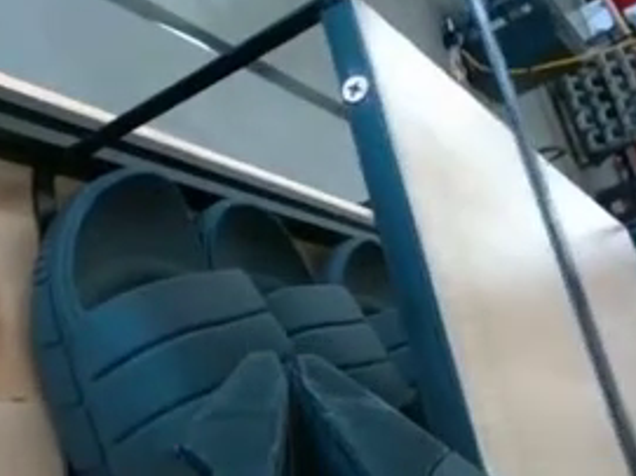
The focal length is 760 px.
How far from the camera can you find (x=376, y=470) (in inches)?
2.80

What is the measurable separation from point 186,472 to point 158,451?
18.7 centimetres

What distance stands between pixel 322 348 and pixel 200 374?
0.253 ft

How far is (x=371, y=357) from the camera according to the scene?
1.144ft

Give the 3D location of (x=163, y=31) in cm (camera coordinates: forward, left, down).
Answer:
(203.8, 42.5, -56.1)

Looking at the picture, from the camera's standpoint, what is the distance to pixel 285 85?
8.413 ft

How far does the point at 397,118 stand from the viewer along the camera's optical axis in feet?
0.734

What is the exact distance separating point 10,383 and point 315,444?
198 millimetres

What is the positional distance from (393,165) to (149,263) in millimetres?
114

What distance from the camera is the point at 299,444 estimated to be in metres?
0.090

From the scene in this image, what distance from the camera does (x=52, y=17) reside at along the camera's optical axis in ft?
5.498

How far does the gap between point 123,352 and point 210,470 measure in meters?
0.192

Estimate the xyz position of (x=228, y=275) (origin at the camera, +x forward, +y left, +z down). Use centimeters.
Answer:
(29.4, 3.6, 1.5)

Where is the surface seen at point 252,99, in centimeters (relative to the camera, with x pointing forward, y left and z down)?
(232.5, 20.8, -42.1)

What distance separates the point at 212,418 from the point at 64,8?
1.826 meters

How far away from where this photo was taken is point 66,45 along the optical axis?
1.677 m

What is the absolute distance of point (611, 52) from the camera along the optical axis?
3.976 meters

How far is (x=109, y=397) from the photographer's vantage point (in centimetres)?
24.8
